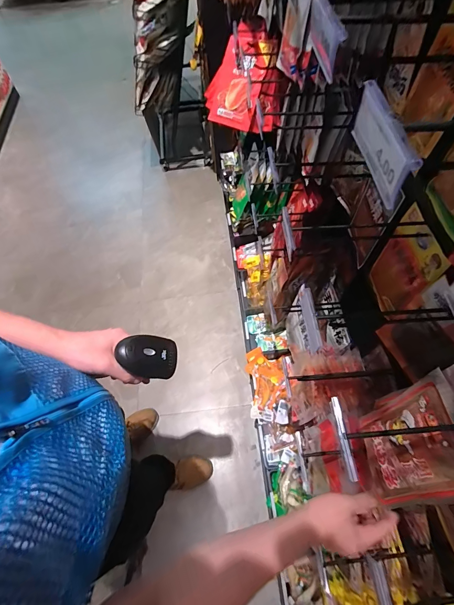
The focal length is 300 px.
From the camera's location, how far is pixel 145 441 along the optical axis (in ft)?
4.346

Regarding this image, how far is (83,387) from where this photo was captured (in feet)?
1.288

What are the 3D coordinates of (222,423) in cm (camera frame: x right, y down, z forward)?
(-2.2, 53.5, 134.1)

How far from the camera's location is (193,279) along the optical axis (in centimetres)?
174.7

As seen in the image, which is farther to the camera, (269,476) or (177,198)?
(177,198)

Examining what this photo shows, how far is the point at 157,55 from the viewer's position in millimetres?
1599

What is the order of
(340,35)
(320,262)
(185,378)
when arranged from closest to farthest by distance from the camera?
1. (340,35)
2. (320,262)
3. (185,378)

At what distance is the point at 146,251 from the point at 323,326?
1.250 metres

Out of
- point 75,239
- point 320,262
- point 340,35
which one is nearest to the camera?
point 340,35

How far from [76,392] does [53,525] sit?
0.171 metres

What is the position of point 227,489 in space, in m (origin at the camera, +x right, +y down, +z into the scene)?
(0.001, 0.758, 1.225)

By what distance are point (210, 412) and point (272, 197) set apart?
99.2 centimetres

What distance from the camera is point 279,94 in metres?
0.928

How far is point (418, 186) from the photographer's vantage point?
2.088 feet

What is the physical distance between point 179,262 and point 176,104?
4.599ft

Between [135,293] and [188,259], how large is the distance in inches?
14.86

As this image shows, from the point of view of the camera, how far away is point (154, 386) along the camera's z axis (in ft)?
4.802

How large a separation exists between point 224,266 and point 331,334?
91.3 centimetres

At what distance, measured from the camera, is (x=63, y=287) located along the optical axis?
1.747 metres

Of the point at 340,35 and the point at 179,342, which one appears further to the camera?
the point at 179,342

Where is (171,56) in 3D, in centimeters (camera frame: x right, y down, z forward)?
(-31.0, -137.8, 169.5)

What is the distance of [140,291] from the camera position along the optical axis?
1720 mm

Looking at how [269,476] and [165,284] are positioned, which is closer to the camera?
[269,476]
